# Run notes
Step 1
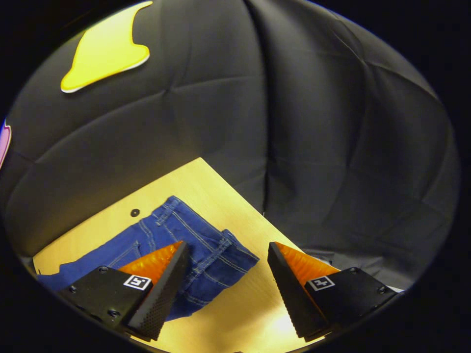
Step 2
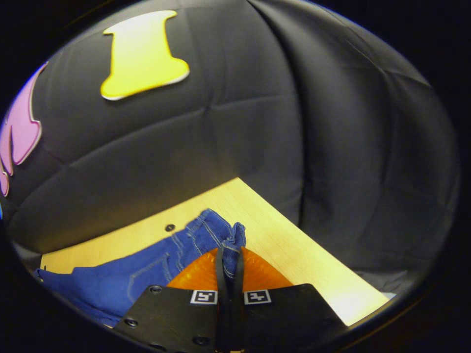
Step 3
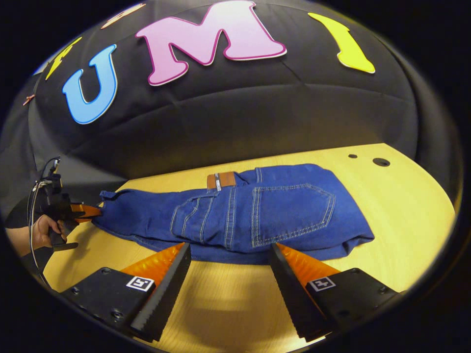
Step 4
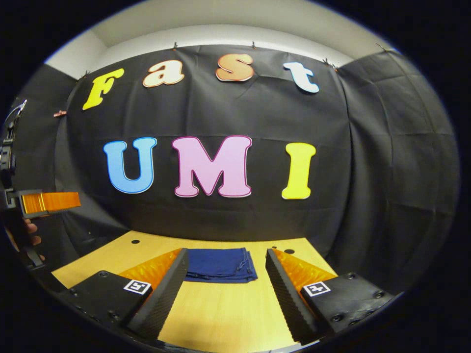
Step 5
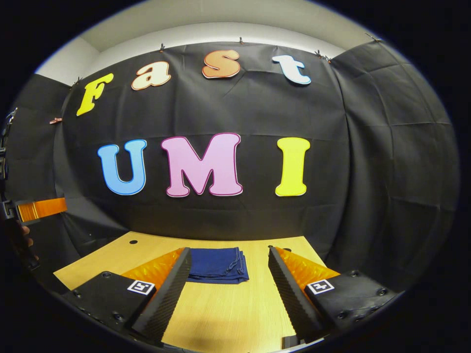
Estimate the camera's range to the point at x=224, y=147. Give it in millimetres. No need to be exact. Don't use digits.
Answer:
Six hundred eighty millimetres.
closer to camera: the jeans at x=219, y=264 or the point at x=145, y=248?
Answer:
The jeans at x=219, y=264.
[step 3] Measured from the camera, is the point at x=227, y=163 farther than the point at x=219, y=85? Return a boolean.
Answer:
True
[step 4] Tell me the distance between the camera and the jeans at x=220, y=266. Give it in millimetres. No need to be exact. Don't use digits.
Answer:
Five hundred fifty-nine millimetres.
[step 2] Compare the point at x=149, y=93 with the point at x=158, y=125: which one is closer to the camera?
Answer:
The point at x=149, y=93.
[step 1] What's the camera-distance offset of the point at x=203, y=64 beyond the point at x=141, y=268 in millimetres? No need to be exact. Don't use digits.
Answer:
One hundred thirty-two millimetres.
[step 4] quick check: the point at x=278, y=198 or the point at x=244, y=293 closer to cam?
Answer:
The point at x=244, y=293.
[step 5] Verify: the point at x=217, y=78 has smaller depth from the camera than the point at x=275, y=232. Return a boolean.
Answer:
True
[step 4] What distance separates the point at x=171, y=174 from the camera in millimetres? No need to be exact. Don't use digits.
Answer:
Seven hundred sixteen millimetres.
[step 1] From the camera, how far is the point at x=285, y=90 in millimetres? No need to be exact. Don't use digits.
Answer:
Three hundred fifty-two millimetres.
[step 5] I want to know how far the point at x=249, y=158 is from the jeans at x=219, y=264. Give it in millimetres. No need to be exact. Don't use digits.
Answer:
Five hundred forty-nine millimetres.
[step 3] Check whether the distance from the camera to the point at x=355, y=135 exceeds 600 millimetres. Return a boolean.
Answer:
False
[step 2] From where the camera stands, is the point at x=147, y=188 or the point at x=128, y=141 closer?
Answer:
The point at x=128, y=141.
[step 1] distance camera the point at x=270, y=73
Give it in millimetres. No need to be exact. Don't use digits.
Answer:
Three hundred thirty-six millimetres.
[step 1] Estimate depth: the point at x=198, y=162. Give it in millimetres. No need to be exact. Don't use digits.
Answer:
Three hundred fifty-six millimetres.
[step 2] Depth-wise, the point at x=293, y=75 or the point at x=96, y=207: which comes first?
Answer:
The point at x=96, y=207.
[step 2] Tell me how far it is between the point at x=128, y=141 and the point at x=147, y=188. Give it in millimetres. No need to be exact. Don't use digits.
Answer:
One hundred fourteen millimetres.
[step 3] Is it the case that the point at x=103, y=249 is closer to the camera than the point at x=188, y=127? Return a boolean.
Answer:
True
